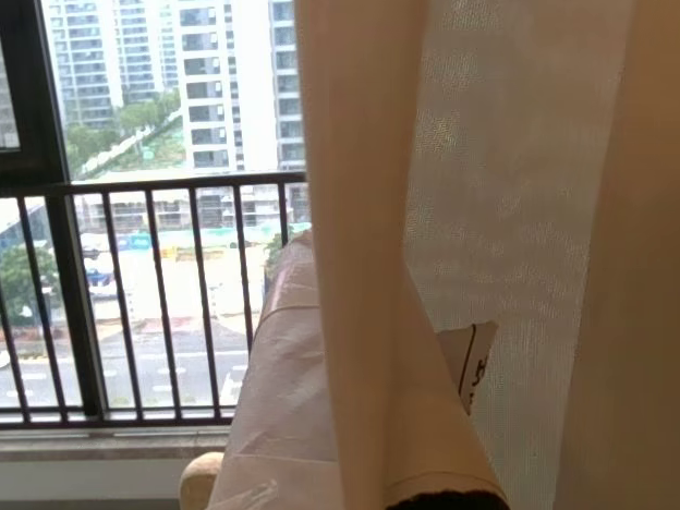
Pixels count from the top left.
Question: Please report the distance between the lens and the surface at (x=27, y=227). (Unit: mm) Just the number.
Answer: 1960

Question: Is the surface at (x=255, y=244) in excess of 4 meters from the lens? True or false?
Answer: false

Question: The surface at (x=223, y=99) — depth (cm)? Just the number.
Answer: 189.8

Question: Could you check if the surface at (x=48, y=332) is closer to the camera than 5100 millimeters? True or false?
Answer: true

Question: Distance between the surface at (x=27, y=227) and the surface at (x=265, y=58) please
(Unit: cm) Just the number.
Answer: 82.5

